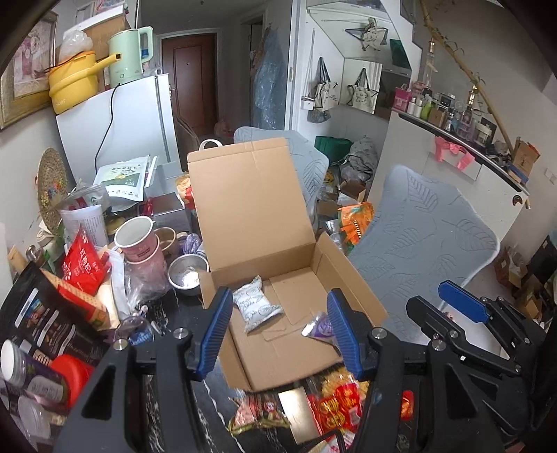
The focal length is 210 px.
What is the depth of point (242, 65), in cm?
213.7
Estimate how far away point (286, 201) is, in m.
0.446
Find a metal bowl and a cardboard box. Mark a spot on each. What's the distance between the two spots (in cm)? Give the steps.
Metal bowl: pixel (182, 271), depth ≈ 46.2 cm
Cardboard box: pixel (246, 186), depth ≈ 42.5 cm
Offset in the image plane ≈ 24.2 cm
Depth offset = 46.2 - 42.5 = 3.7 cm
Distance = √(offset in the image plane² + depth offset²) = √(24.2² + 3.7²) = 24.5 cm
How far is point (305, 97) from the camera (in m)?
1.588
